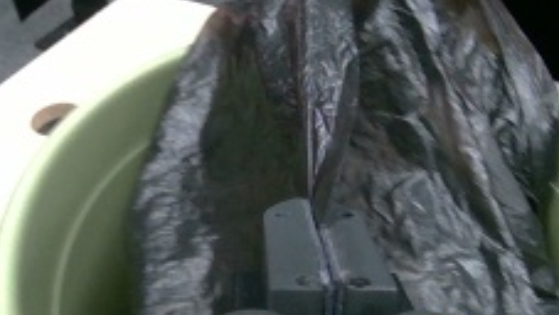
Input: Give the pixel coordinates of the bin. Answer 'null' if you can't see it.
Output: (60,269)
